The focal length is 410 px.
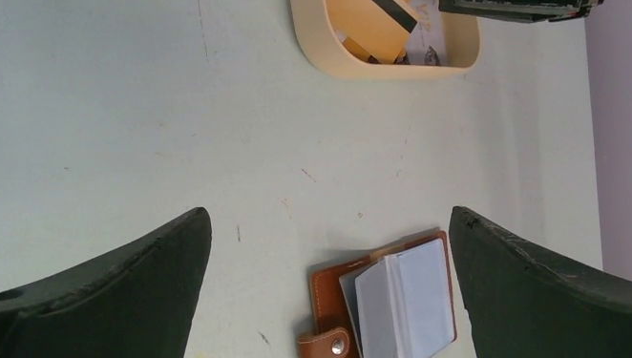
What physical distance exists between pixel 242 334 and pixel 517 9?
28.9 centimetres

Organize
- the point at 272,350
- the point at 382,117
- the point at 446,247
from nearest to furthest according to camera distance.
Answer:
1. the point at 272,350
2. the point at 382,117
3. the point at 446,247

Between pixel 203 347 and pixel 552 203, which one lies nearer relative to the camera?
pixel 203 347

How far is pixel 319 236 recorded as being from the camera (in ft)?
0.985

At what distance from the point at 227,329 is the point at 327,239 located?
0.094 meters

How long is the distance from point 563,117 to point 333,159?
1.448ft

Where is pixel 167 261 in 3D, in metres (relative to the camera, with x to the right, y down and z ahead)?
(-0.040, 0.022, 0.113)

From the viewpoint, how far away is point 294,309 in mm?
284

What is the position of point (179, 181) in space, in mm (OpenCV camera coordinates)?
(-80, 2, 243)

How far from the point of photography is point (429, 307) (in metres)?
0.350

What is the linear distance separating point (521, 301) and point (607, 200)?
739 mm

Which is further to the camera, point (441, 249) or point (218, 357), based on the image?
point (441, 249)

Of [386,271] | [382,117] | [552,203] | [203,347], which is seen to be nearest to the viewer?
[203,347]

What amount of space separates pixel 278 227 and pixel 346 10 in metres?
0.163

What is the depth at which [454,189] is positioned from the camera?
1.325 ft

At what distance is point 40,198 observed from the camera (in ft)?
0.665

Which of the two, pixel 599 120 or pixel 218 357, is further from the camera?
pixel 599 120

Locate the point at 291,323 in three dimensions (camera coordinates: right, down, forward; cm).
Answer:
(-1.6, 9.8, 28.2)

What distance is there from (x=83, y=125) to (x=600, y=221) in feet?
2.342

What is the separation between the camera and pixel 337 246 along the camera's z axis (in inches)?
12.18

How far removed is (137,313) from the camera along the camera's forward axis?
0.097m

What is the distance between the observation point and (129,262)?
0.316ft

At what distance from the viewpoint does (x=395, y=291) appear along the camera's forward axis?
32.8 centimetres
